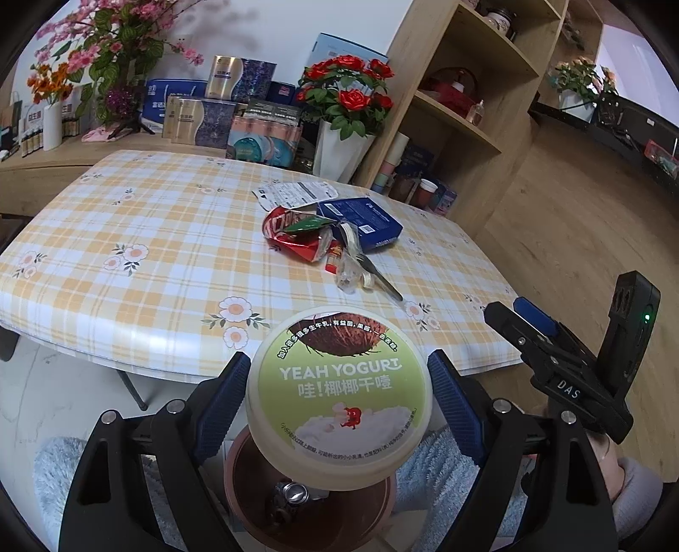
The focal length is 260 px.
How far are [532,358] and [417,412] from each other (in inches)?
3.91

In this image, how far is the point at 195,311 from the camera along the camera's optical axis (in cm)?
25.9

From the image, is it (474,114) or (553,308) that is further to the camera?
(474,114)

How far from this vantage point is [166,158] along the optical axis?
51.1 cm

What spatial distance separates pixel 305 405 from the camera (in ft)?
0.31

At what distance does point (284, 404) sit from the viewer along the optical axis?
0.09 metres

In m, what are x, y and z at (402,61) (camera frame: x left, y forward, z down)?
(-0.212, 0.611, -0.728)

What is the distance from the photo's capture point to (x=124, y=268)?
25.3 centimetres

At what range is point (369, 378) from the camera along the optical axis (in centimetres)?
10.5

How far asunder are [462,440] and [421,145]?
1.20m

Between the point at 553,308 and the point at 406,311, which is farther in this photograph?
the point at 553,308

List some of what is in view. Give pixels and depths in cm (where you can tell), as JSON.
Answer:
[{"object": "yogurt tub", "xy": [340, 391], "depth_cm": 10.0}, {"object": "brown bin", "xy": [255, 502]}]

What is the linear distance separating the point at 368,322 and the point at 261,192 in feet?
1.51

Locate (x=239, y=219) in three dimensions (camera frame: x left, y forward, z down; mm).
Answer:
(168, 417, -107)

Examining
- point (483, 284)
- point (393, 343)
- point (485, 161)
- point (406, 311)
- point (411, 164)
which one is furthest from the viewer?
point (411, 164)

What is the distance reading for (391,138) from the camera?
2.173 feet

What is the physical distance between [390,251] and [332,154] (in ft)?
1.25

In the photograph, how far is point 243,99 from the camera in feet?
2.19
